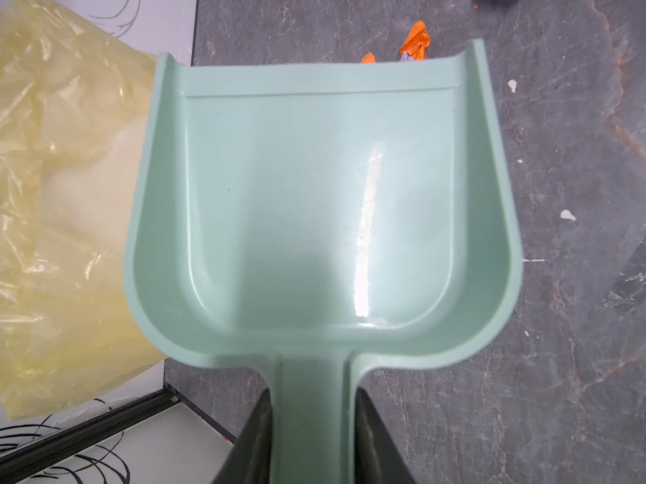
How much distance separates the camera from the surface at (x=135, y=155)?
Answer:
about 14.6 cm
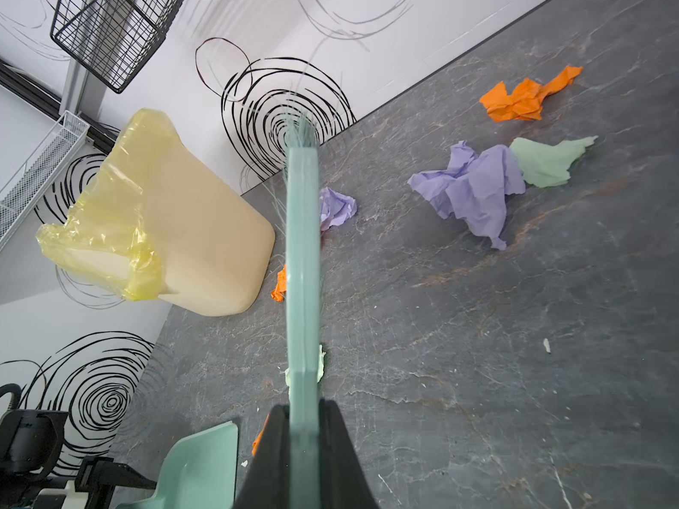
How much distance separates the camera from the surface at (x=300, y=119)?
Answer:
about 60.5 cm
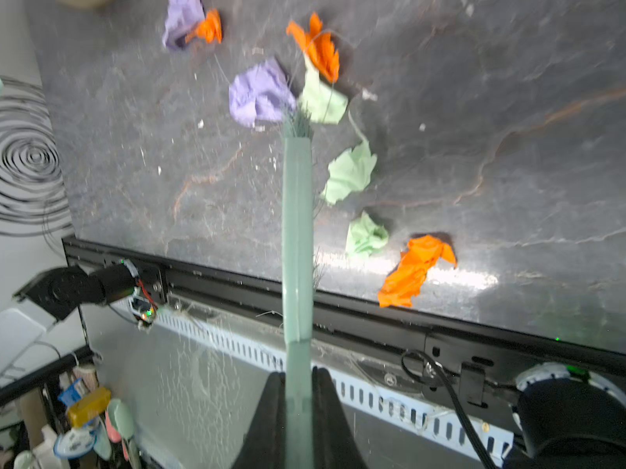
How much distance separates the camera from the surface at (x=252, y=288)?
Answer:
about 35.8 cm
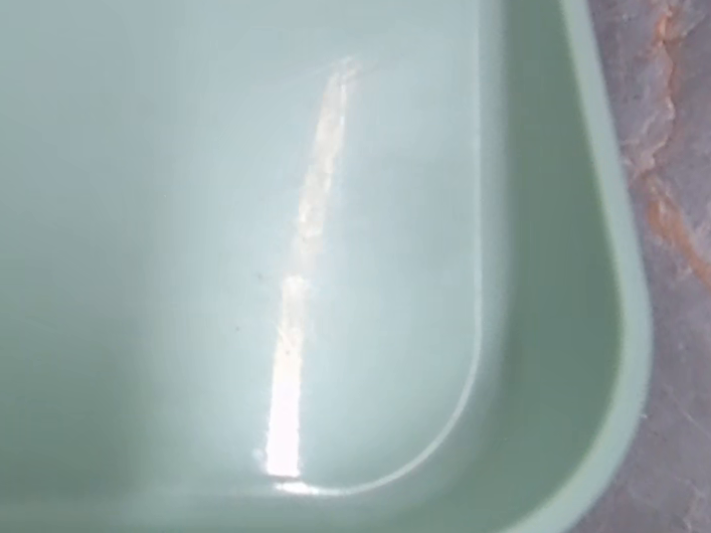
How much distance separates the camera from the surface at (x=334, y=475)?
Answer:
about 12.0 cm
